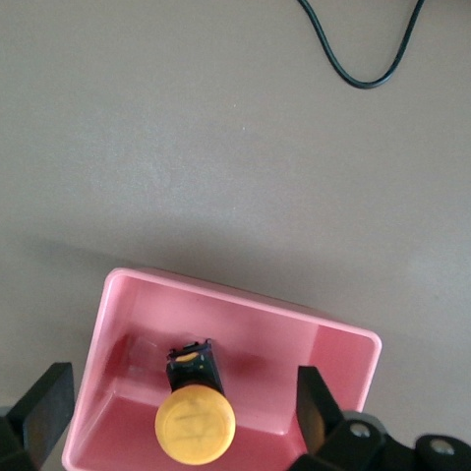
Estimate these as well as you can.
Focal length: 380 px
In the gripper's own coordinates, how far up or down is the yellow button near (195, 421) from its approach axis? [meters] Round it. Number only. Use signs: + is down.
0.03
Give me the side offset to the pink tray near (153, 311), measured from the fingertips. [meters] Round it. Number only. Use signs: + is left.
0.03
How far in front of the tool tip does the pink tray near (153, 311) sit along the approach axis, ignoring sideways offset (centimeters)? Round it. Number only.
9
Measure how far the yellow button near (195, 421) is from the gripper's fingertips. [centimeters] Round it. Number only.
3
